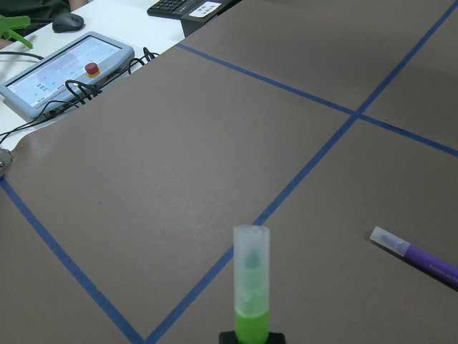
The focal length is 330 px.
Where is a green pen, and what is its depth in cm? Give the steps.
Pixel: (252, 239)
Edge pixels: (234, 284), (268, 284)
Span in pixels = 268 − 234 = 34 px
Real span ≈ 1.6 cm
Depth = focal length × real span ÷ span in pixels = 330 × 1.6 ÷ 34 = 15.5 cm
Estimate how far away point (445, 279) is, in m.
0.314
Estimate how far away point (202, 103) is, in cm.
54.4
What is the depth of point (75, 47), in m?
0.887
